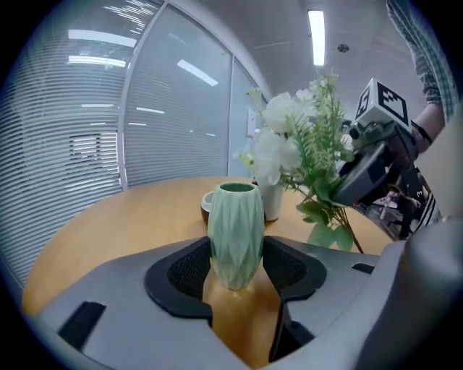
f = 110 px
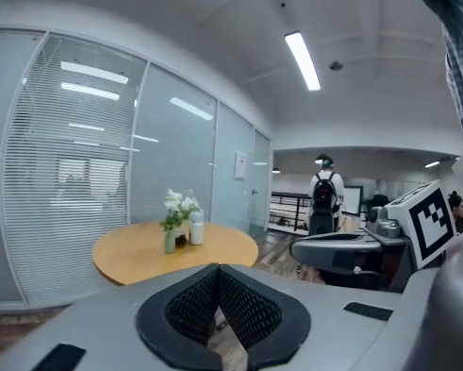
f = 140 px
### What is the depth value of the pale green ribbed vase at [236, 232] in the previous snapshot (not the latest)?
76 mm

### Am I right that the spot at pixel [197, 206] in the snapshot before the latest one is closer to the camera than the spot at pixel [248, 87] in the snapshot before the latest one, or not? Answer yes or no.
Yes

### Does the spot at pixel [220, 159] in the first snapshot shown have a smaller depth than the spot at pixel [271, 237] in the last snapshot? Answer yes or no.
Yes

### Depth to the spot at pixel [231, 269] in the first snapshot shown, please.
80 mm

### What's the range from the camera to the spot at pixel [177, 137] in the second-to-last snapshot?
754 mm

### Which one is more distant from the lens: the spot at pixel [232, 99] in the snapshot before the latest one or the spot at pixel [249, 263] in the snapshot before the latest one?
The spot at pixel [232, 99] in the snapshot before the latest one

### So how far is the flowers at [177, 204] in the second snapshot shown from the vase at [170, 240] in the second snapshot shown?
188 mm

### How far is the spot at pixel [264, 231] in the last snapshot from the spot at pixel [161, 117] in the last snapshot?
3242 mm

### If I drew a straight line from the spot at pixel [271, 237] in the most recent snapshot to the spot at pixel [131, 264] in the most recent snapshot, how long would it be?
3038 mm

